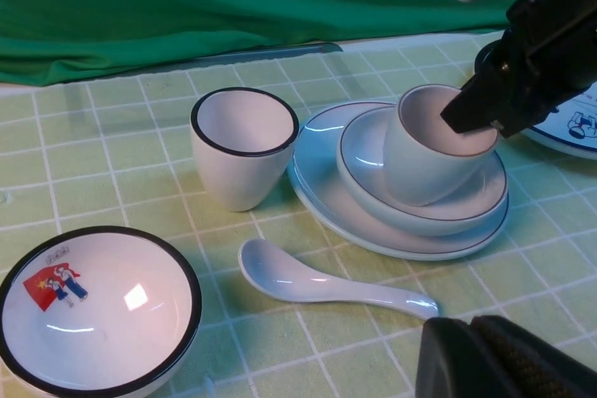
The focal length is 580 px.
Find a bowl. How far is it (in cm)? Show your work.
Location: (98, 310)
Edge pixels: (6, 275), (185, 355)
Size in the image = √((185 − 6)² + (355 − 275)²) = 196 px
Actual size ≈ 11.6 cm
Depth = focal length × actual size ÷ size in the image = 580 × 11.6 ÷ 196 = 34.3 cm
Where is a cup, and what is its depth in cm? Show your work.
Location: (245, 126)
Edge pixels: (217, 202), (256, 89)
Size in the image = √((256 − 217)² + (202 − 89)²) = 120 px
Actual size ≈ 9.0 cm
Depth = focal length × actual size ÷ size in the image = 580 × 9.0 ÷ 120 = 43.5 cm
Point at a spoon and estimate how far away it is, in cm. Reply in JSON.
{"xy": [285, 279], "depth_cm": 41.1}
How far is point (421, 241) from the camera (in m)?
0.434
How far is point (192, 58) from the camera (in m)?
0.585
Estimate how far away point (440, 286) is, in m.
0.425
